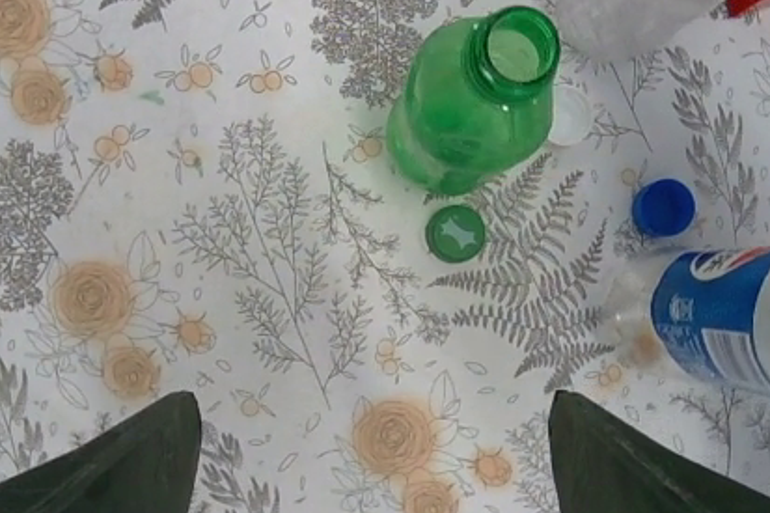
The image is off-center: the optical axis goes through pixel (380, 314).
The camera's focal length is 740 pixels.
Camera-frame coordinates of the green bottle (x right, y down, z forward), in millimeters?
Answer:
32, -70, 252
